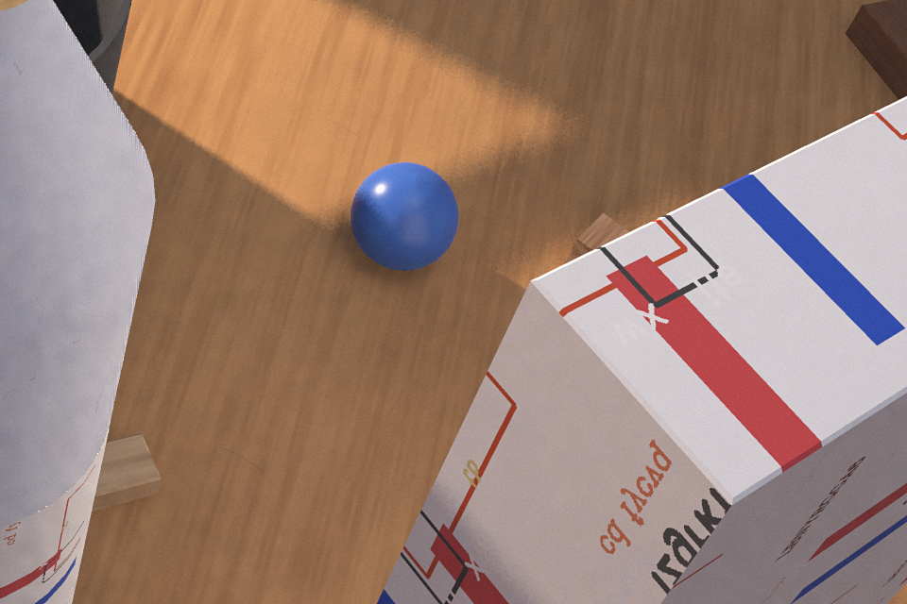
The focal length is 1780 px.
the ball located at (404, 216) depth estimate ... 68.1 centimeters.
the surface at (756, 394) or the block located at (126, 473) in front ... The surface at (756, 394).
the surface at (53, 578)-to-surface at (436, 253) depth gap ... 22.7 centimeters.
